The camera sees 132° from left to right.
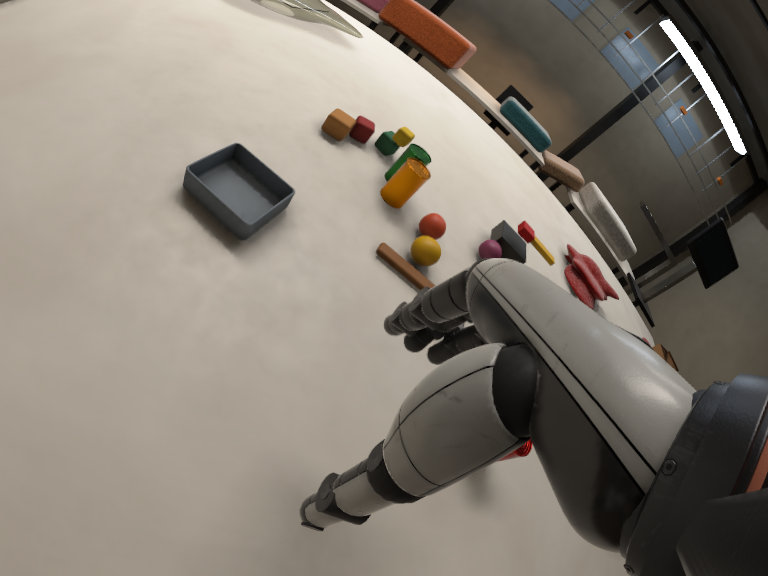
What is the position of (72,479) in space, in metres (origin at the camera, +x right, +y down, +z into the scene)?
(-0.302, 0.186, 0.180)

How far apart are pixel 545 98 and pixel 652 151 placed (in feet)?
7.678

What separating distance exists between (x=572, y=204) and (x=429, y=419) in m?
3.766

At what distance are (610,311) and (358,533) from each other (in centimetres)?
168.1

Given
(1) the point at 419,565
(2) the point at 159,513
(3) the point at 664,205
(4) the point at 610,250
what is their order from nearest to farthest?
(2) the point at 159,513, (1) the point at 419,565, (4) the point at 610,250, (3) the point at 664,205

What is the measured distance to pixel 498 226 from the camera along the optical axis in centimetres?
87.3

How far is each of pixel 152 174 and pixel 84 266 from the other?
0.600 ft

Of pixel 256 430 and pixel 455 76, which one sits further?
pixel 455 76

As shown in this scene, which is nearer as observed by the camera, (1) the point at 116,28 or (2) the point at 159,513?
(2) the point at 159,513

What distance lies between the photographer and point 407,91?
1229mm

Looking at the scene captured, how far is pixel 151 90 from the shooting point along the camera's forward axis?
1.501ft

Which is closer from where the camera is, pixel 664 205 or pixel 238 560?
pixel 238 560

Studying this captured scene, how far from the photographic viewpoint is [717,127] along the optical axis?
3.437 m

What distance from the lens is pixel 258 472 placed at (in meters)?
0.307

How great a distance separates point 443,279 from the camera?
67.7cm

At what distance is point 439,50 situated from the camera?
2.701 metres

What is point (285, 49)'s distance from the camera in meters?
0.840

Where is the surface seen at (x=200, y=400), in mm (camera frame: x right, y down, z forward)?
(-200, 123, 310)

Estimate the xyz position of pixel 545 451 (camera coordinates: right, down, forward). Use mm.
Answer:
(44, 45, 76)

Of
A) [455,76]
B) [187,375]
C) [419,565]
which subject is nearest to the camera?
[187,375]

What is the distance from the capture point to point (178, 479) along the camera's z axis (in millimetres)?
253

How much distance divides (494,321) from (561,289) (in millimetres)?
29

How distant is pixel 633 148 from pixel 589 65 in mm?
1747
